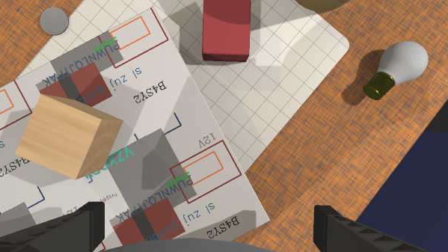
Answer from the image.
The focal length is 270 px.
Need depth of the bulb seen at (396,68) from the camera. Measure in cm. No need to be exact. Around 22 cm.
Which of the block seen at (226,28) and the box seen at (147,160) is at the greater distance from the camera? The block is further away.
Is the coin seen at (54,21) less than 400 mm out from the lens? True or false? True.
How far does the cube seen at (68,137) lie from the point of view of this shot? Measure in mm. Close to 146 mm.
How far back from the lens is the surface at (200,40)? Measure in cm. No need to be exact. 24 cm, roughly.
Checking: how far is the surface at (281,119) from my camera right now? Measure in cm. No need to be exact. 24 cm, roughly.
